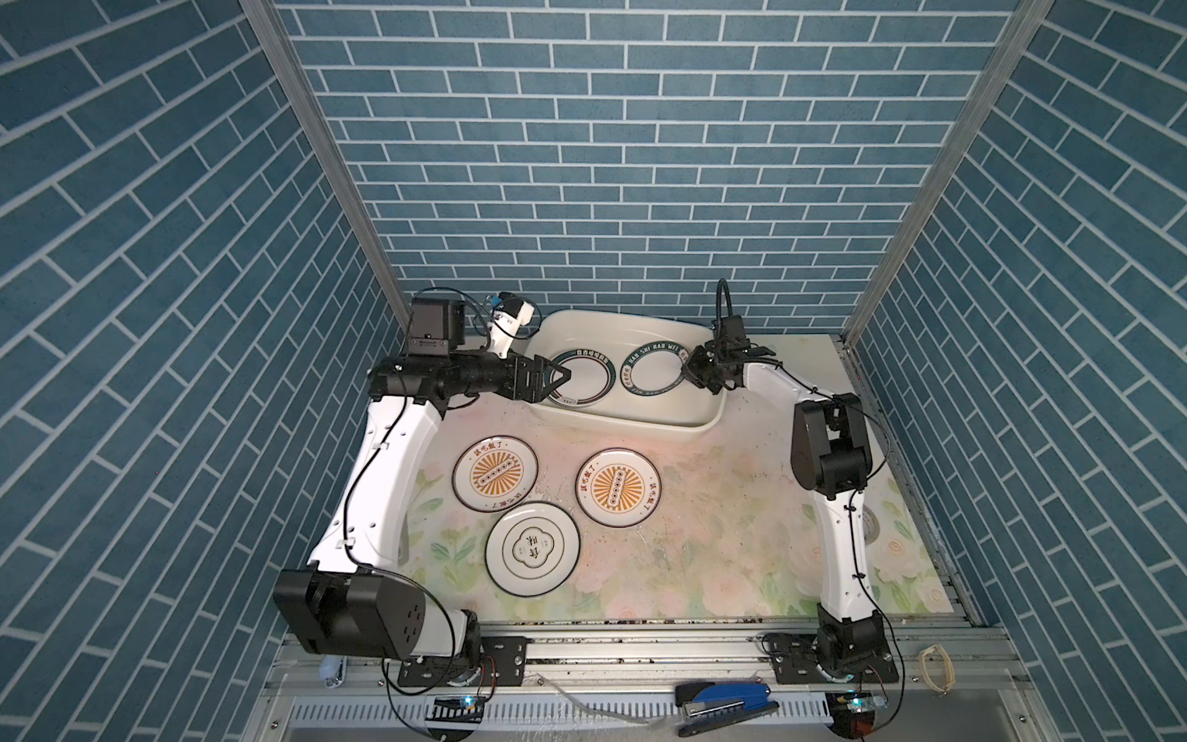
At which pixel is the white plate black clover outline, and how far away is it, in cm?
(531, 548), 86.5 cm
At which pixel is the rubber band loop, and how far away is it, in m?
(950, 675), 0.728 m
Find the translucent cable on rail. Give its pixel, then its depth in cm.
(575, 706), 71.5 cm
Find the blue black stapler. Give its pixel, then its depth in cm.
(706, 705), 69.1 cm
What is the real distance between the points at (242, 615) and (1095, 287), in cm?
131.9
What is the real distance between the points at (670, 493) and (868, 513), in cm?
38.4
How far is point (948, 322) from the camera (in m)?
0.917
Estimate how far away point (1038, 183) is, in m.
0.717
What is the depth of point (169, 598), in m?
0.571
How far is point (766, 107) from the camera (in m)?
0.826
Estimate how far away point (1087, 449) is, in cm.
64.3
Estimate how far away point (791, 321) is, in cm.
124.0
